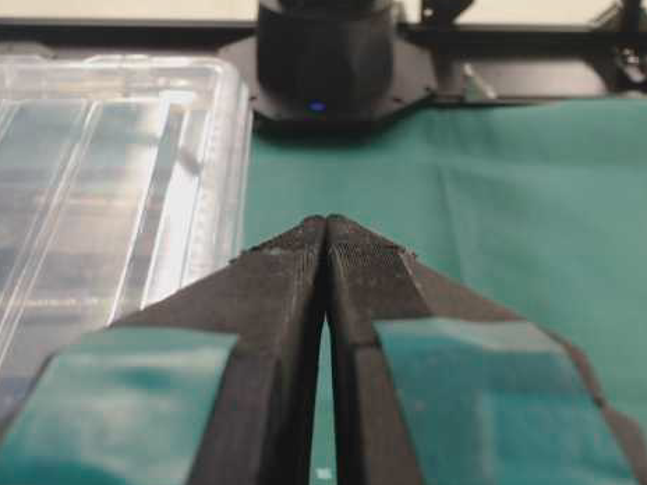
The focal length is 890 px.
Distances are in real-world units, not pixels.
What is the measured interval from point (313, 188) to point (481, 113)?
0.604 feet

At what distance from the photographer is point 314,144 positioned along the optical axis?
0.762m

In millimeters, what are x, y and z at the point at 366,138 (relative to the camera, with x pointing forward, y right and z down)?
(769, 37, -90)

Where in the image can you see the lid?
(34, 240)

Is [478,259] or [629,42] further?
[629,42]

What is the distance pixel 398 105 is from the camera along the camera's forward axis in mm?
769

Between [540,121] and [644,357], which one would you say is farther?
[540,121]

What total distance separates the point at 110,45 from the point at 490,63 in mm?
382

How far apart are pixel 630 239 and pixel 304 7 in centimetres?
31.7

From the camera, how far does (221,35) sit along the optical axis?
2.901 ft

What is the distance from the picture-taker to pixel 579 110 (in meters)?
0.774

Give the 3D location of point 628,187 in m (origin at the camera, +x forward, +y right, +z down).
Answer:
(0.719, 0.246, -0.045)

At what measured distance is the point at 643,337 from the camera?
0.570m

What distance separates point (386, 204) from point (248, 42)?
253 millimetres

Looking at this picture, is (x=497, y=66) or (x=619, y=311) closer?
(x=619, y=311)

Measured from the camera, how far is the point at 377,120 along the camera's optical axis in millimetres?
756

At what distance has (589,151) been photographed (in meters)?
0.749

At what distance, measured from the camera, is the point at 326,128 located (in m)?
0.759
